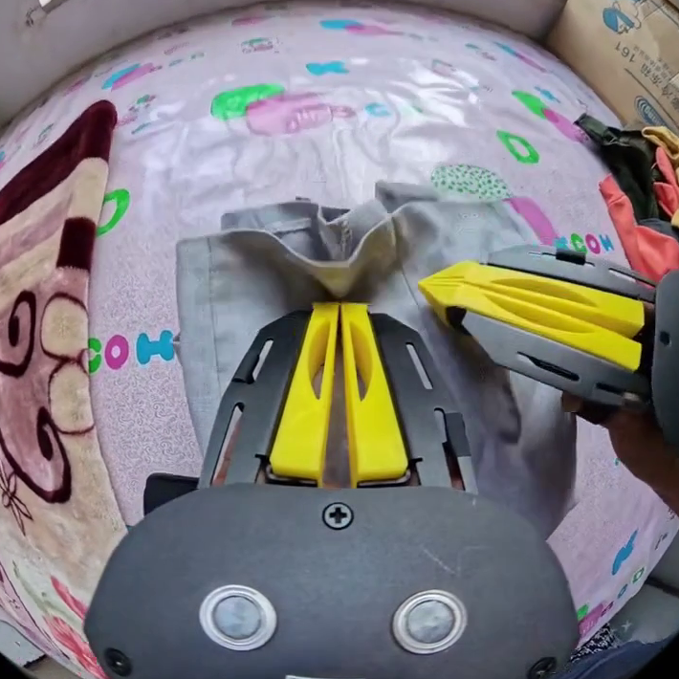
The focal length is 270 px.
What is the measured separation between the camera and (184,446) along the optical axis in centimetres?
20.2

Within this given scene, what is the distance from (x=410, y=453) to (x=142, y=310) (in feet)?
0.881

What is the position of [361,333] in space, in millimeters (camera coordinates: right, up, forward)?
(9, 2, 106)

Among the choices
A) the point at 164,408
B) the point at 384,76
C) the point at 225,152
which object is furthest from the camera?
the point at 384,76

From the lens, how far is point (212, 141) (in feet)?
0.883

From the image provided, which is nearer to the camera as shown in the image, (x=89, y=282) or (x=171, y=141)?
(x=89, y=282)

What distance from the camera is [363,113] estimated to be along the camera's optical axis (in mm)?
294

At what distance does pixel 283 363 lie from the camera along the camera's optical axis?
0.298 ft

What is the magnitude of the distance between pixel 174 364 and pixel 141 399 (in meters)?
0.049

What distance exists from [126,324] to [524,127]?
68.5 cm

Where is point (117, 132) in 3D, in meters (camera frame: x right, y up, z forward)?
(-0.386, 0.348, 0.272)

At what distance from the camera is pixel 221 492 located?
0.053 metres

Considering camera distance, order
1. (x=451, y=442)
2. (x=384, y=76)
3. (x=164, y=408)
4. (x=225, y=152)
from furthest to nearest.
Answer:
(x=384, y=76)
(x=225, y=152)
(x=164, y=408)
(x=451, y=442)

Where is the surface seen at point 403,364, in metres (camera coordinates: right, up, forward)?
(0.022, -0.009, 0.092)

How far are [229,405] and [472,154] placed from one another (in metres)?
0.413

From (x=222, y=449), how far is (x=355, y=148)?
33.9 cm

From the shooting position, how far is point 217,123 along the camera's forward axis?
0.907 ft

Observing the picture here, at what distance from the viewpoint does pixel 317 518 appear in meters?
0.050

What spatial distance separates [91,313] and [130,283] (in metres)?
0.062

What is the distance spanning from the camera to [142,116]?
281 millimetres

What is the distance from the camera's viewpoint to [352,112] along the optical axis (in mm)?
293

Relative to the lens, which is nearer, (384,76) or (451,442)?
(451,442)
